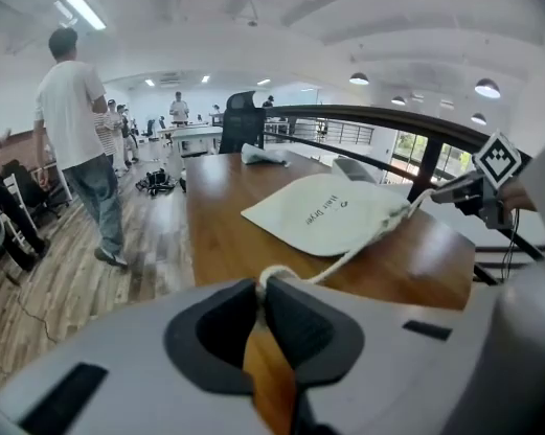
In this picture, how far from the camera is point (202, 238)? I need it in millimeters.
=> around 261 mm
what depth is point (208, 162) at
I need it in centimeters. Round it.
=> around 64 cm
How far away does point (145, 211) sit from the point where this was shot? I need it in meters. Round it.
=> around 1.50 m
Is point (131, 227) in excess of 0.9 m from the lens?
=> yes
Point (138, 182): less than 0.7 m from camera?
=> no
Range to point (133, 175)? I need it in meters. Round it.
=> around 2.39 m
